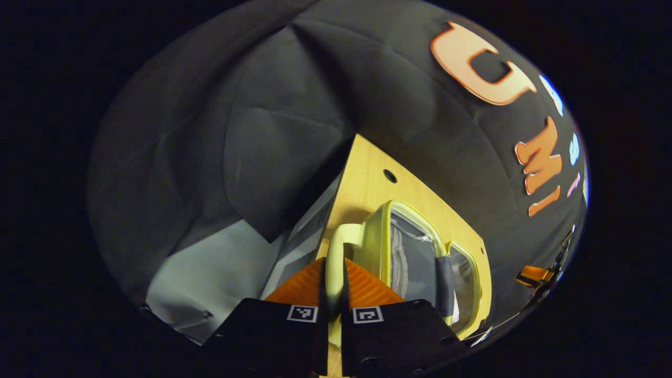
**Question:** Give the depth of the handle at (334, 262) relative to the camera.
A: 239 millimeters
B: 119 millimeters
**Answer:** B

**Question:** Say the depth of the spot at (419, 75).
A: 307 millimeters
B: 137 millimeters
C: 205 millimeters
D: 91 millimeters
**Answer:** A

**Question:** For the spot at (432, 217) and the spot at (212, 139), whose distance to the camera is larger?
A: the spot at (212, 139)
B: the spot at (432, 217)
**Answer:** B

**Question:** Camera distance of the spot at (232, 286)?
A: 578 millimeters
B: 1146 millimeters
**Answer:** A

